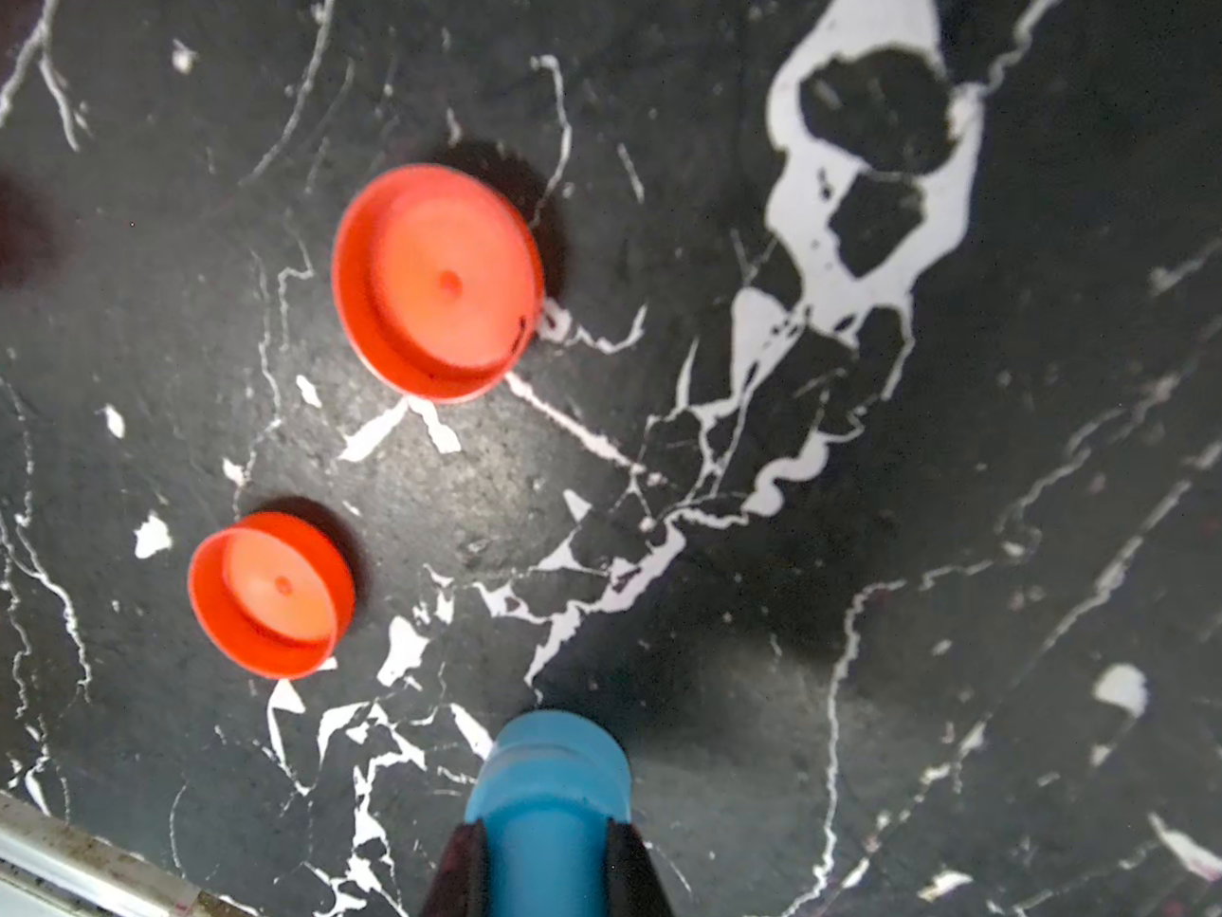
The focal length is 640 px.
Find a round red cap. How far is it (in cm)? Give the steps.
Pixel: (435, 258)
Edge pixels: (334, 249), (537, 317)
Apparent size = sqrt((537 - 334)^2 + (317 - 249)^2) = 214 px
Actual size ≈ 2.7 cm
Distance from the camera = focal length * actual size / apparent size = 640 * 2.7 / 214 = 8.1 cm
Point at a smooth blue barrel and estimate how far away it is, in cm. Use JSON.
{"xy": [549, 796], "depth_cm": 9.1}
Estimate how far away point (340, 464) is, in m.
0.101
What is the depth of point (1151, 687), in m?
0.088
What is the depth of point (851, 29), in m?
0.068
